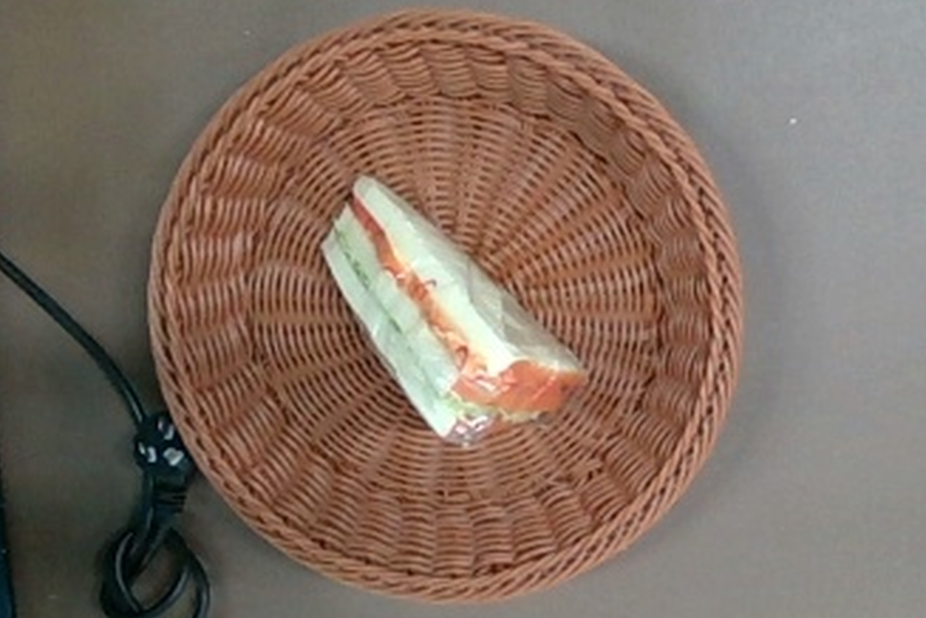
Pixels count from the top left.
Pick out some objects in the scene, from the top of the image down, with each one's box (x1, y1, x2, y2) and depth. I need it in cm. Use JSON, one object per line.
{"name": "brown wicker basket", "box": [150, 11, 742, 601], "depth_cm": 56.1}
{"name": "wrapped sandwich", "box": [323, 176, 586, 442], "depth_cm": 47.0}

